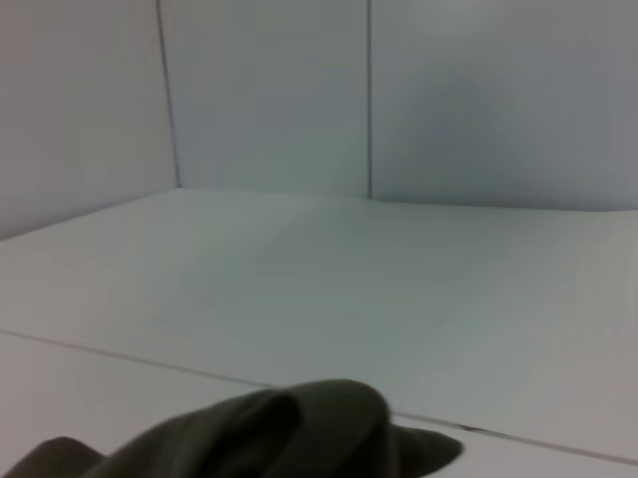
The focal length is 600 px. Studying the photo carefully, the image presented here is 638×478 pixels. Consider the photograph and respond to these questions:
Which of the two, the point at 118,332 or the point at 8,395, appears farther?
the point at 118,332

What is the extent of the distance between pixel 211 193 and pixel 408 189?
0.381 meters

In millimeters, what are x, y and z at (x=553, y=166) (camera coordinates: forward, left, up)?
(875, -328, 106)

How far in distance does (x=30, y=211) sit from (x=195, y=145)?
323 mm

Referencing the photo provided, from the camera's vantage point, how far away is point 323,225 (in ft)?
2.876

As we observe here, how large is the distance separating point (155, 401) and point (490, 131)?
0.654 m

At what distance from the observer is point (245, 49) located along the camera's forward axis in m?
1.011

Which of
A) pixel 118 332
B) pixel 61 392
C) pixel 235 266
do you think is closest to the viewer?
pixel 61 392

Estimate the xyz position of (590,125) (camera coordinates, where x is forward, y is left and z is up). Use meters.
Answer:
(0.837, -0.364, 0.158)

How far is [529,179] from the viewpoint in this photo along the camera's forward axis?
895 millimetres

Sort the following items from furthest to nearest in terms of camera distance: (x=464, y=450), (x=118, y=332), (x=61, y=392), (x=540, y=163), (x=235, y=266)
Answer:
(x=540, y=163) > (x=235, y=266) > (x=118, y=332) > (x=61, y=392) > (x=464, y=450)

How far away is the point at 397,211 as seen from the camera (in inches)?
36.70

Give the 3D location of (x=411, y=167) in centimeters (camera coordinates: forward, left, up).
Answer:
(96.5, -13.7, 11.7)

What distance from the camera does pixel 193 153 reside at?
1128mm

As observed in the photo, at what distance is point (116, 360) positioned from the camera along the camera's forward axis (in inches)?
19.23

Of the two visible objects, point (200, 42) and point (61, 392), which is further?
point (200, 42)

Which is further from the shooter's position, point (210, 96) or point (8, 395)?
point (210, 96)

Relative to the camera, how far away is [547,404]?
39.0cm

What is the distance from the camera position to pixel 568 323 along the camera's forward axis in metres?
0.508

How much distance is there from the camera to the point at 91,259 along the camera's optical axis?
77.0 cm

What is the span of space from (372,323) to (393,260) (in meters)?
0.178

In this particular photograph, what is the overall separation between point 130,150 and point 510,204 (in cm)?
63.8

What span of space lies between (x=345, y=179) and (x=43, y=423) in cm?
69.1
